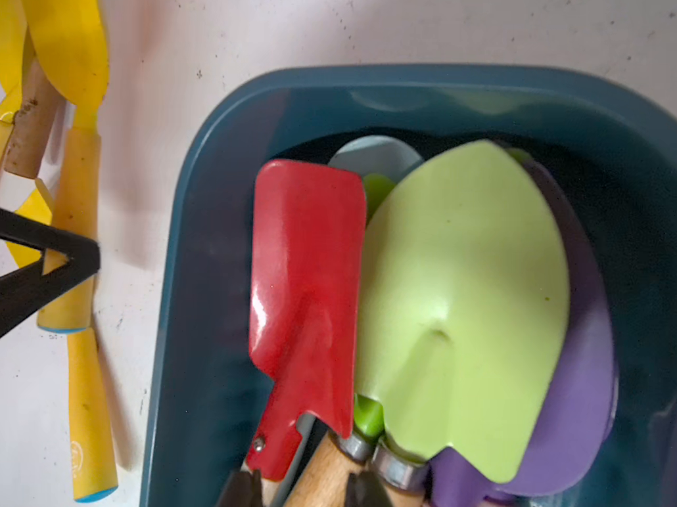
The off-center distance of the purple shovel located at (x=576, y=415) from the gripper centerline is 7.8 centimeters right.
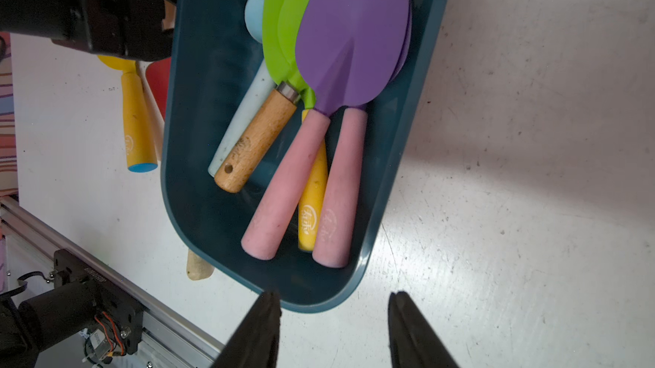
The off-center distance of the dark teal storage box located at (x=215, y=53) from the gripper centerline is 9.8 centimeters left.
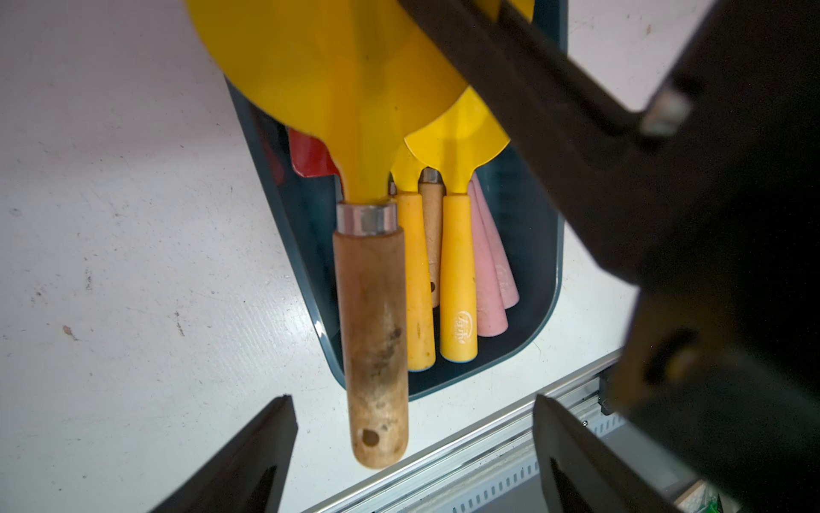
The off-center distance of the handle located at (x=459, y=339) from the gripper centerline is 3.1 centimeters right.
